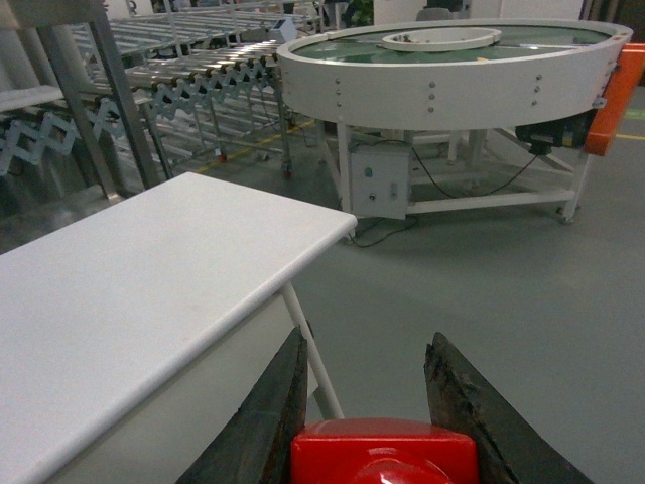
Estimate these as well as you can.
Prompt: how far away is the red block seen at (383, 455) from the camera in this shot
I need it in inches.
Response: 2.7 inches.

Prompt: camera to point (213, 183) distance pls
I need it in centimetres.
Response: 91.0 centimetres.

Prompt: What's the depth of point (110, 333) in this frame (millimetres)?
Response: 523 millimetres.

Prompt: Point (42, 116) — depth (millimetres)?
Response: 1560 millimetres.

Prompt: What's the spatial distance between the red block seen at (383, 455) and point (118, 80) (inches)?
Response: 51.3 inches.

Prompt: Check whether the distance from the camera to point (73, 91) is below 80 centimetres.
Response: Nope.

